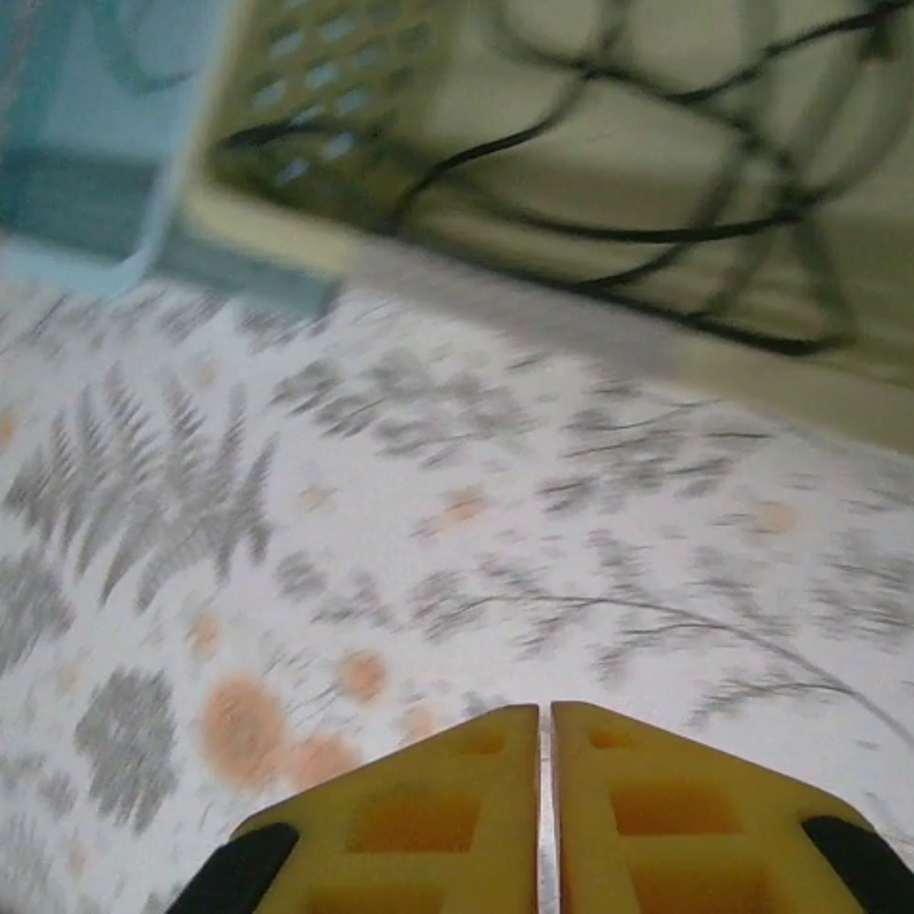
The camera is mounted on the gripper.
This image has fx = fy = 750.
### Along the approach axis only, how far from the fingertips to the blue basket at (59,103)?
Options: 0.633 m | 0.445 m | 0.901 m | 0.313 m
0.313 m

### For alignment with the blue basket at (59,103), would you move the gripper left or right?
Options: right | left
left

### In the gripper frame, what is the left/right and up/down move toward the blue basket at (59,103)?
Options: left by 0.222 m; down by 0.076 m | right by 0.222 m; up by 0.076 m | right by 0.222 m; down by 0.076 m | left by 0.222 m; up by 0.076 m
left by 0.222 m; up by 0.076 m

